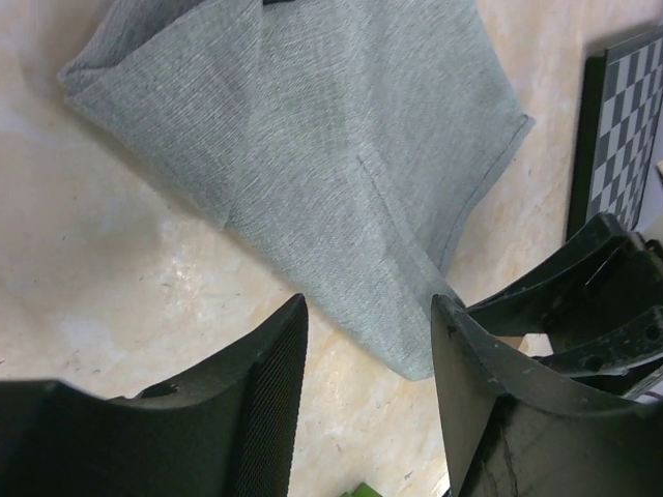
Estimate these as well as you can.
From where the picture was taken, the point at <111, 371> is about 16.9 cm away.
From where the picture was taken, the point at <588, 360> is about 22.1 cm away.
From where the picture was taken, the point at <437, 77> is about 25.7 cm away.
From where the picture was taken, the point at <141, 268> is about 16.7 cm away.
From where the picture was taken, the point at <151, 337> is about 17.7 cm away.
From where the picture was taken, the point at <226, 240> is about 18.9 cm away.
